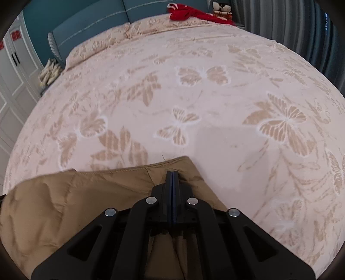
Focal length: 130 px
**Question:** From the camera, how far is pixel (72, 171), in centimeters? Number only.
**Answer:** 17.0

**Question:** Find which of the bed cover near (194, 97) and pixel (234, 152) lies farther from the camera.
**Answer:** bed cover near (194, 97)

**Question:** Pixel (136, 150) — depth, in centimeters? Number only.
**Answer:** 17.4

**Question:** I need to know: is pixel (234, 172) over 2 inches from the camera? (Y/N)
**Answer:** Y

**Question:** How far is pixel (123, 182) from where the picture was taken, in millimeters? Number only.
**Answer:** 146

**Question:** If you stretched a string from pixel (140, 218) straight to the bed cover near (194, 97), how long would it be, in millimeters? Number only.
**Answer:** 202

